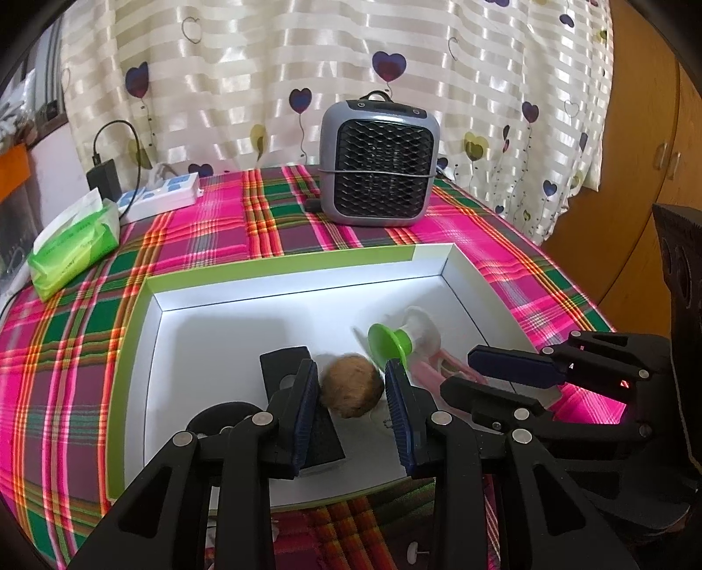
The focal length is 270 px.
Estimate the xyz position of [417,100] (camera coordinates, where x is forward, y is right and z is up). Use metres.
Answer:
(0.398, 0.126, 0.372)

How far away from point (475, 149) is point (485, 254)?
415 mm

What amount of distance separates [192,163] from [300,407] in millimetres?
446

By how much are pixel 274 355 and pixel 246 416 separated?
0.04 m

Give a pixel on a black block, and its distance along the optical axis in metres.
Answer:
(324, 441), 0.106 metres

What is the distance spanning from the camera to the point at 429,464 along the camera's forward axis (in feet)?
0.21

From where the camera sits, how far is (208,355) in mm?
153

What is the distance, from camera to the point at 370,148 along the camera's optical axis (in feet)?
0.72

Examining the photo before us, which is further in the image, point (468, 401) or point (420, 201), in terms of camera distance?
point (420, 201)

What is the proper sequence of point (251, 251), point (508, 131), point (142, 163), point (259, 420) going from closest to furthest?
point (259, 420), point (251, 251), point (142, 163), point (508, 131)

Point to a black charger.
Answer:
(103, 177)

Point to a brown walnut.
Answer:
(351, 386)

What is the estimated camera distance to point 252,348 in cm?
16.1

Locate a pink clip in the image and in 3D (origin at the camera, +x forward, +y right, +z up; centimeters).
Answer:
(435, 373), at (14.0, 4.6, -4.2)

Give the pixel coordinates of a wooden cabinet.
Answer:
(636, 210)

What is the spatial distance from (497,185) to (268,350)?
0.80 metres

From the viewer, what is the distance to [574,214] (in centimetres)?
63.0

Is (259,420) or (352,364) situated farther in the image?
(352,364)

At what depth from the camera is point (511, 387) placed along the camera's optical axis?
0.490ft

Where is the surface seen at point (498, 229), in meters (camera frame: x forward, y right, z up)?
(0.327, 0.204, 0.094)

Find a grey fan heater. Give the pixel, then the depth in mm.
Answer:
[380,162], 230 mm

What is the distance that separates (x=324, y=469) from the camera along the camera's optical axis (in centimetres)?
11.5

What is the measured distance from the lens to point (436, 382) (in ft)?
0.46
